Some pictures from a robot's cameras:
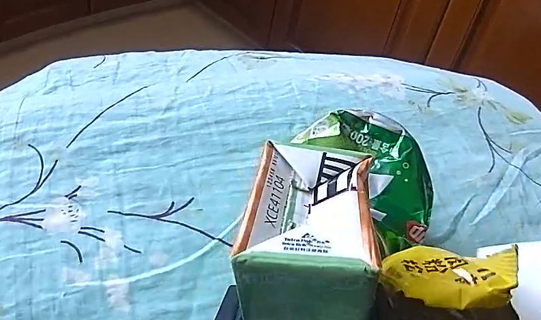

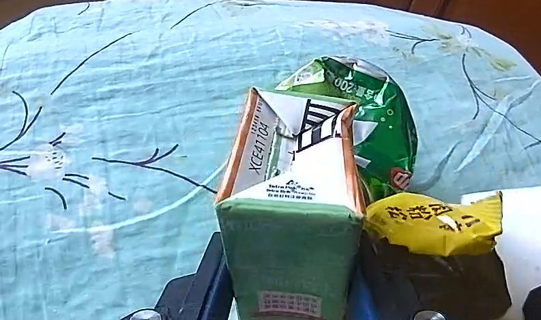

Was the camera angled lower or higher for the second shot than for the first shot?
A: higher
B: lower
B
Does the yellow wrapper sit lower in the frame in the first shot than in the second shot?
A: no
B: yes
B
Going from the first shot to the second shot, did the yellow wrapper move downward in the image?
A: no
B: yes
A
